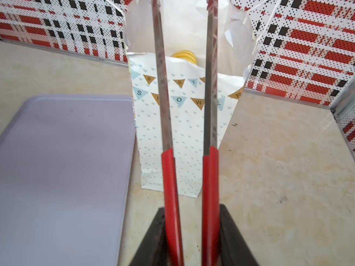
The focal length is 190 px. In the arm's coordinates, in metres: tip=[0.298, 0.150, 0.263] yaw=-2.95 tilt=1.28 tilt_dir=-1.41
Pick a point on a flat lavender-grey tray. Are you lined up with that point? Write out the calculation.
Flat lavender-grey tray: pixel (39, 168)
Going straight down, the gripper lands at: (189, 221)
Offset right in the picture: about -0.264 m
Offset up in the picture: about 0.158 m
Picture right, in the arm's axes = (cos(yaw), sin(yaw)) = (cos(-2.95), sin(-2.95)) = (-0.982, -0.190)
Picture up, in the arm's axes = (-sin(yaw), cos(yaw)) = (0.190, -0.982)
Move = offset right * picture right + offset up * picture up = -0.264 * (-0.982, -0.190) + 0.158 * (0.190, -0.982) = (0.289, -0.105) m
Goal = tip + move = (0.298, 0.150) + (0.289, -0.105) = (0.587, 0.045) m
Distance to move = sqrt(0.289^2 + (-0.105)^2) = 0.307 m
Lined up (within 0.02 m)? 0.307 >= 0.02, so no
